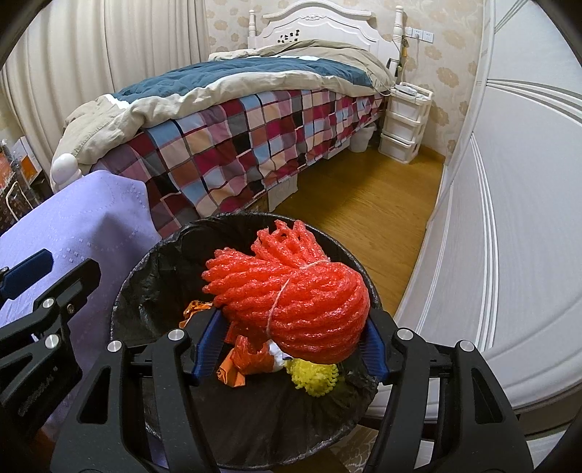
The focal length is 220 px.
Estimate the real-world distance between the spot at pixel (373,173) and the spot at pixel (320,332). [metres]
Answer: 1.445 metres.
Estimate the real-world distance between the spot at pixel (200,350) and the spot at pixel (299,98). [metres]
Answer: 0.817 metres.
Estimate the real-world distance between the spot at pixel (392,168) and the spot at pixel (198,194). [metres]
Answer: 1.329 metres.
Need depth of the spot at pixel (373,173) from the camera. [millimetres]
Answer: 1349 millimetres.
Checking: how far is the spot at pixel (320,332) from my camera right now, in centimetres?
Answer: 7.2 centimetres.
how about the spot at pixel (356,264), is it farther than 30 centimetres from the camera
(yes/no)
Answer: No.
